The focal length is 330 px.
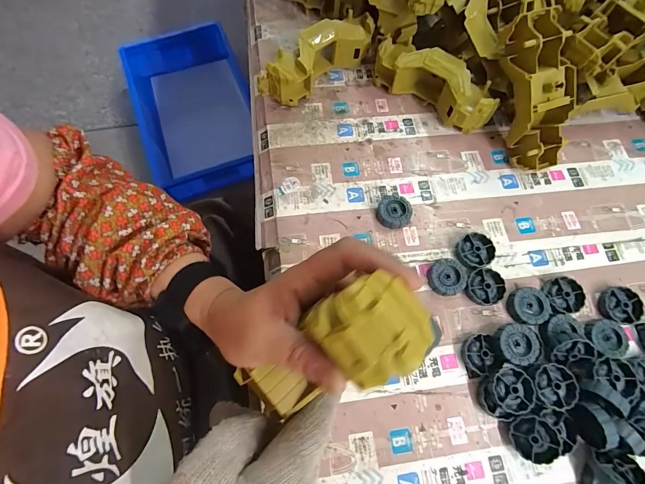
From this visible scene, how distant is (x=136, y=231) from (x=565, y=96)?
0.46 m

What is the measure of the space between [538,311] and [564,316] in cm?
2.6

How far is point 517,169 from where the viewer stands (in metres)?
0.41

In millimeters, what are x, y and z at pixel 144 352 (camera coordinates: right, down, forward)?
(-151, 94, 283)

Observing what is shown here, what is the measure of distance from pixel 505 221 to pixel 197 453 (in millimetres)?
376

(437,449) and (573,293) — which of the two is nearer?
(437,449)

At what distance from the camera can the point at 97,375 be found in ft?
0.75

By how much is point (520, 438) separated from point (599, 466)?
0.06 m

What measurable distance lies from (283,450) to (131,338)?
5.96 inches

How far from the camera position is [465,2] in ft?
1.27

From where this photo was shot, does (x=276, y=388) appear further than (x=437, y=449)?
No

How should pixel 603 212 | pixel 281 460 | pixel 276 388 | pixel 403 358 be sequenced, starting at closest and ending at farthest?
1. pixel 403 358
2. pixel 281 460
3. pixel 276 388
4. pixel 603 212

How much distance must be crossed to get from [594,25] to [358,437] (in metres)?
0.49

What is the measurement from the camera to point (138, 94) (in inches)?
57.28

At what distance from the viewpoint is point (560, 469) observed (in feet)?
1.02

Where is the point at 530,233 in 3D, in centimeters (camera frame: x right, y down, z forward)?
(24.0, -1.0, 38.3)

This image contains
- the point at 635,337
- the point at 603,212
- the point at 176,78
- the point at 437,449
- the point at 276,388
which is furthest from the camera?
the point at 176,78

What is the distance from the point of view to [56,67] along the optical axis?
152.0 centimetres

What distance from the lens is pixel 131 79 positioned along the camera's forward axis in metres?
1.42

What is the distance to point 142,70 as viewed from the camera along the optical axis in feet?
4.62

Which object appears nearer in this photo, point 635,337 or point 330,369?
point 330,369

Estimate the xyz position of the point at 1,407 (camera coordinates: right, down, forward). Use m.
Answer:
(-0.168, 0.087, 0.175)

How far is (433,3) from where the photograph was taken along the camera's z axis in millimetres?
382
